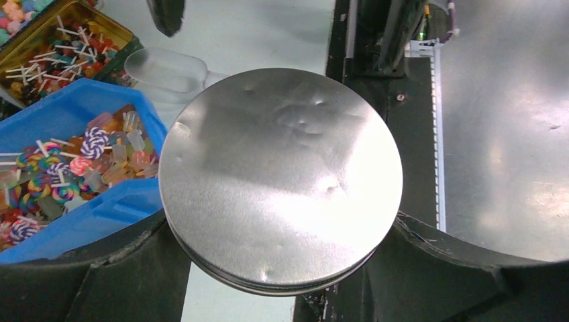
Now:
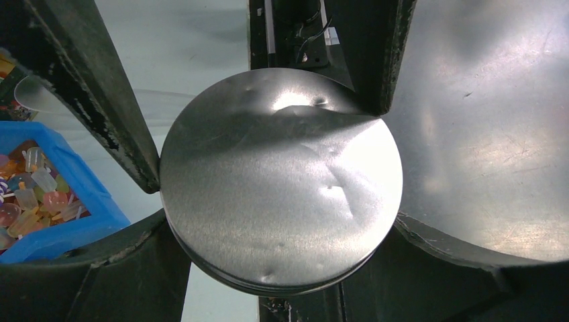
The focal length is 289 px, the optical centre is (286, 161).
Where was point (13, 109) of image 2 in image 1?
[120, 76]
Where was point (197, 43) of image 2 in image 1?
[280, 39]
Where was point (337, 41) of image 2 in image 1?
[416, 54]
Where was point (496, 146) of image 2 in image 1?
out of view
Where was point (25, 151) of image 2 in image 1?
[125, 113]
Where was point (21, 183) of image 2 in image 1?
[118, 139]
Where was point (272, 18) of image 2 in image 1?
[355, 24]
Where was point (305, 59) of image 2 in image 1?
[382, 68]
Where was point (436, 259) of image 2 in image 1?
on the gripper
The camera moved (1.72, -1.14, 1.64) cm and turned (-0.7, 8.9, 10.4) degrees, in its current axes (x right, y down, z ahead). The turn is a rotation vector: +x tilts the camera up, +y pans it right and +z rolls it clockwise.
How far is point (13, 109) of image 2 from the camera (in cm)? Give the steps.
Match in image 1: (120, 76)
Lens distortion: small
With the camera's turn undone = (120, 76) rotated by (0.7, -8.9, -10.4) degrees = (38, 102)
Shift in x = 38 - 13 = 25 px
Pixels from centre = 38 - 286 = -248 px
Depth = (focal length × move right - pixels from centre × move ahead) / shift = (289 × 1.72 - (-248) × 1.64) / 25 = (497.08 - (-406.72)) / 25 = 903.8 / 25 = 36.2 cm
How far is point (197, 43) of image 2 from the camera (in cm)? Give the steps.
Match in image 1: (280, 39)
Lens distortion: small
With the camera's turn undone = (280, 39) rotated by (0.7, -8.9, -10.4) degrees = (212, 39)
Shift in x = 212 - 197 = 15 px
Pixels from centre = 212 - 286 = -74 px
Depth = (focal length × move right - pixels from centre × move ahead) / shift = (289 × 1.72 - (-74) × 1.64) / 15 = (497.08 - (-121.36)) / 15 = 618.44 / 15 = 41.2 cm
